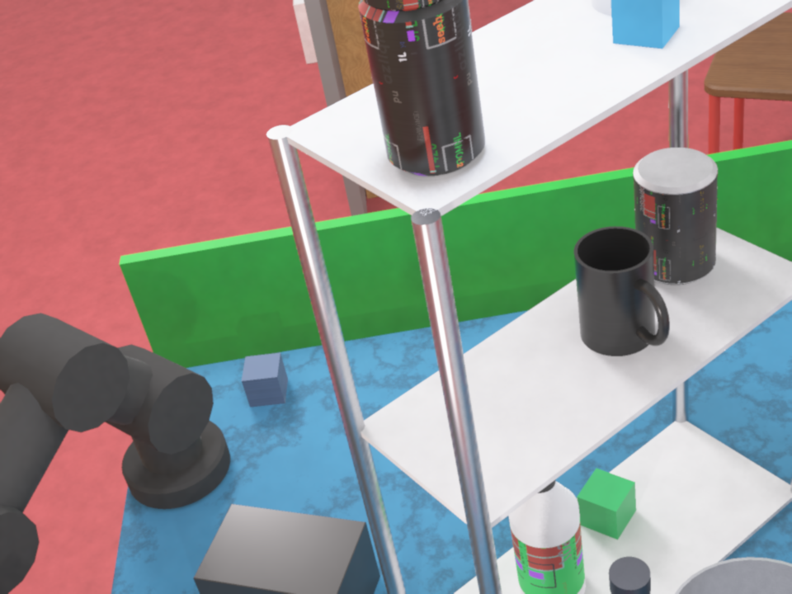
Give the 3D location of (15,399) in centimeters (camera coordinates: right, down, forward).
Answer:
(-39.2, 10.6, 117.8)

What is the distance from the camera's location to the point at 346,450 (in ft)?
4.586

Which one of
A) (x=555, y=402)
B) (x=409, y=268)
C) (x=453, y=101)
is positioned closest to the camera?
(x=453, y=101)

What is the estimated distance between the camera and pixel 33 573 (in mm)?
2519

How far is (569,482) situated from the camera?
1.302 metres

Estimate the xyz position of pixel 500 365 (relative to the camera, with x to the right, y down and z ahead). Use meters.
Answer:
(0.094, 0.062, 1.024)

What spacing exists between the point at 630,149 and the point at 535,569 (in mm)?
2518

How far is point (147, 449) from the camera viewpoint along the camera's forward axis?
52.84 inches

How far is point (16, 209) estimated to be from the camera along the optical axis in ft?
12.374

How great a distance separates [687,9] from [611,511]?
555 mm

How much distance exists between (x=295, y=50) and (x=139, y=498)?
127.41 inches

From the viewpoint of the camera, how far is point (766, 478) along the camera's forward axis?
1255mm

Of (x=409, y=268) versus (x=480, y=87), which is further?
(x=409, y=268)

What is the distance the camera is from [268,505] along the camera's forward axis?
134.8cm

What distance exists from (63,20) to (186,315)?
374.9 centimetres

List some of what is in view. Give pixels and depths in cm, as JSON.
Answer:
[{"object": "cube", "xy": [606, 503], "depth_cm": 120.3}, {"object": "block", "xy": [265, 379], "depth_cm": 145.7}]

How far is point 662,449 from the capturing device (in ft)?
4.302

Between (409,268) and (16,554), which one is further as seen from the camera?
(409,268)
